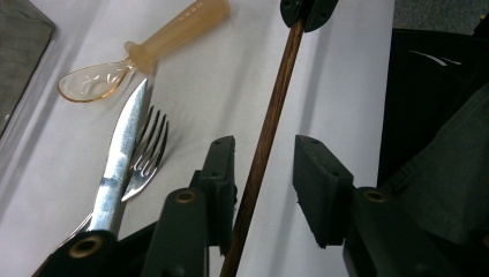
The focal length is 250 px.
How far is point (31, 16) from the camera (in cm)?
17.1
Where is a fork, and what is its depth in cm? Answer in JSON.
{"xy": [148, 152], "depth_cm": 16.2}
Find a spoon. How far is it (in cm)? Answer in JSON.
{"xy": [90, 83], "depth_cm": 18.0}
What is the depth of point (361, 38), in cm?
17.7
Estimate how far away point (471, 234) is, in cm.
19.0
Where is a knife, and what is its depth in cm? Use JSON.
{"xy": [111, 187], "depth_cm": 15.4}
